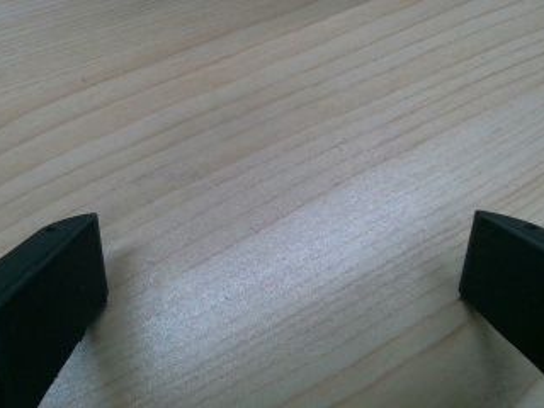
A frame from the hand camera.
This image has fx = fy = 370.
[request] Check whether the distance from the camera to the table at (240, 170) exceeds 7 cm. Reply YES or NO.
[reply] YES
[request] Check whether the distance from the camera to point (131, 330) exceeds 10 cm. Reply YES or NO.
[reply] YES
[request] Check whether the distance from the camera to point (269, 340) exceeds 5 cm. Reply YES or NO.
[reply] YES
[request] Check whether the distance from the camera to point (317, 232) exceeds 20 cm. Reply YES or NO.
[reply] NO
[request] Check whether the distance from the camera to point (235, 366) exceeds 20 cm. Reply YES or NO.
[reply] NO
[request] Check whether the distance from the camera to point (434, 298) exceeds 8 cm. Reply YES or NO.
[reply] YES
